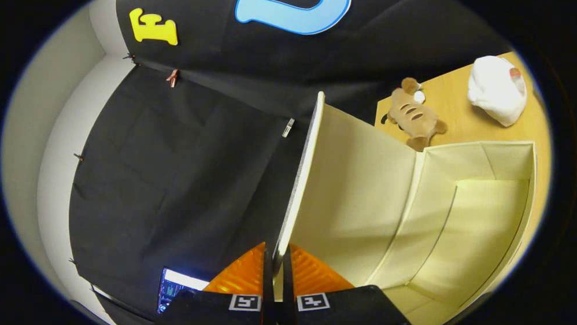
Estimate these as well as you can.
Which has the larger depth value, the small brown plush toy seen at (415, 115) or the surface at (129, 247)?
the surface at (129, 247)
Work out how far the surface at (243, 40) is from the camera's viewpoint.
about 55.4 centimetres
The surface at (266, 234) or the surface at (333, 45), farther from camera?
the surface at (266, 234)
Which of the surface at (227, 87) and the surface at (388, 70) is at the front, depth-wise?
the surface at (388, 70)
i need the depth for the surface at (278, 27)
about 46.0 centimetres
